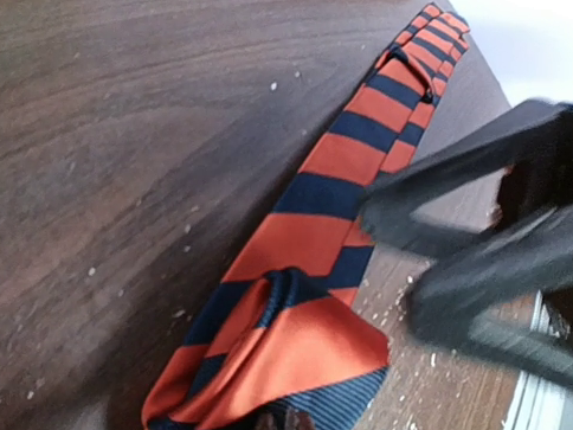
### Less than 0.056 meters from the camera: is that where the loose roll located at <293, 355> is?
No

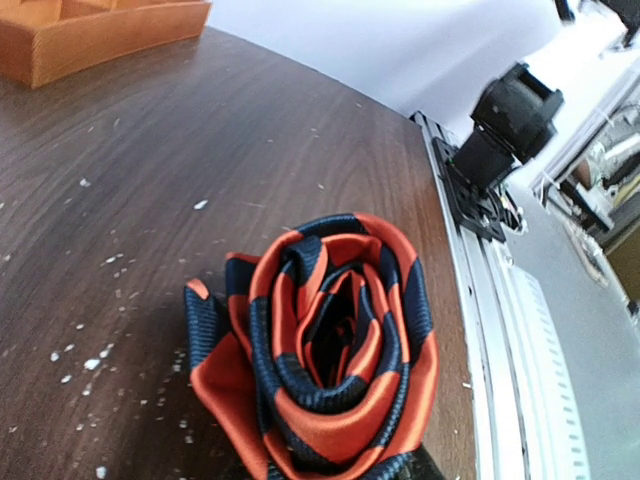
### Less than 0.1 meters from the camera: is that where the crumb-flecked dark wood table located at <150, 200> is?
No

